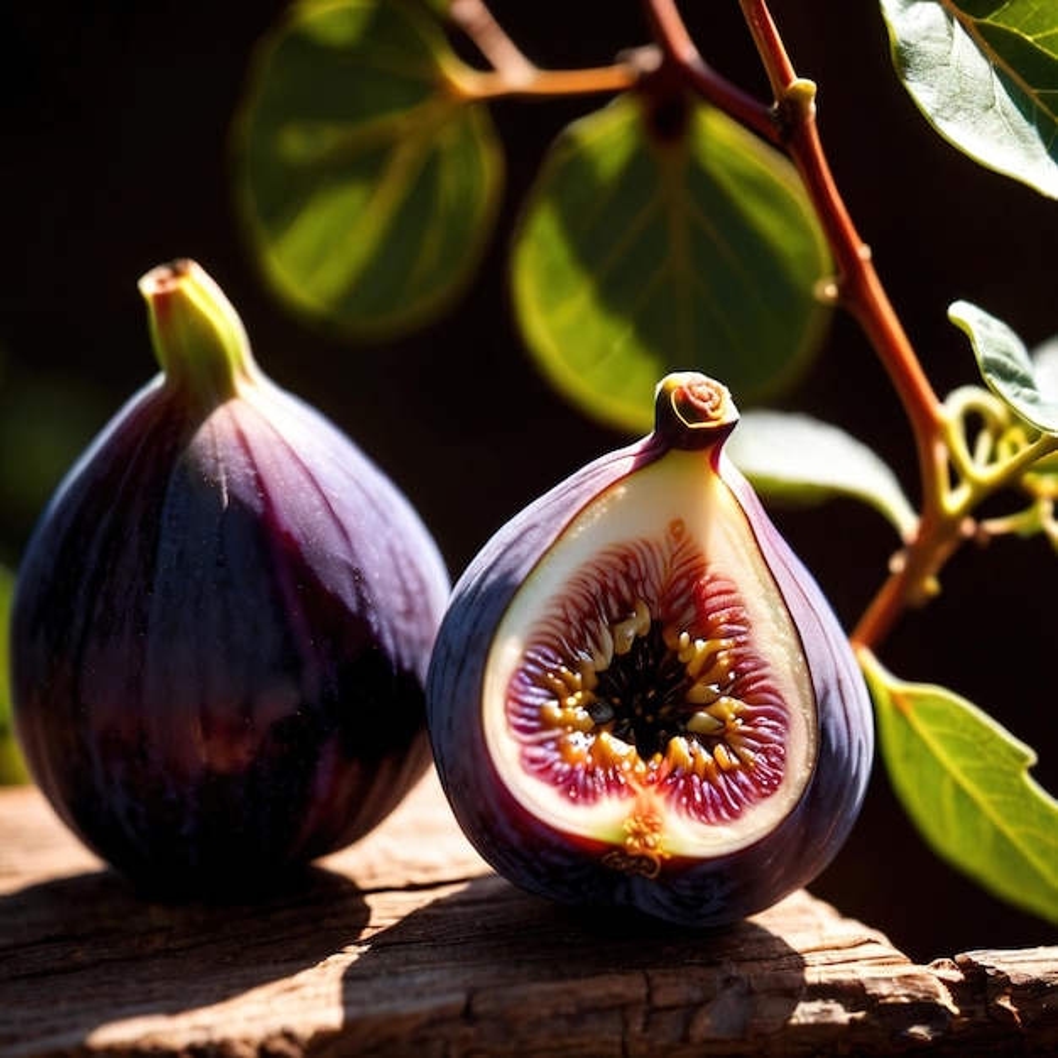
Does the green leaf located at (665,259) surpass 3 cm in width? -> yep
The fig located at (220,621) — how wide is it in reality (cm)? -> 4.6
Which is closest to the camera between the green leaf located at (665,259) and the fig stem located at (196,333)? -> fig stem
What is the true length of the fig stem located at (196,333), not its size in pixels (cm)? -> 1.6
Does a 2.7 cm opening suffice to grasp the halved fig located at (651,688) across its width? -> nope
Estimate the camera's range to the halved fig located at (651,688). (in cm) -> 20.4
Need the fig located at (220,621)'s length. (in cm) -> 6.8
